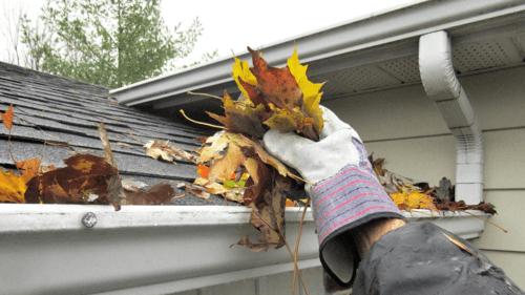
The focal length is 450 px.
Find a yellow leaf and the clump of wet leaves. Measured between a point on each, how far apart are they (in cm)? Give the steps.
Yellow leaf: pixel (308, 90), depth ≈ 67.9 cm
Clump of wet leaves: pixel (247, 150), depth ≈ 68.2 cm
Difference in the image plane ≈ 12.8 cm
Depth difference = 68.2 − 67.9 = 0.3 cm
Total distance = √(difference in the image plane² + depth difference²) = √(12.8² + 0.3²) = 12.8 cm
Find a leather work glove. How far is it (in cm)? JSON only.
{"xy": [335, 188], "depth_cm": 61.3}
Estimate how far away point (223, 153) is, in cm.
66.4
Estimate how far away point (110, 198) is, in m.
0.516
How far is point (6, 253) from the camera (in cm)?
44.9
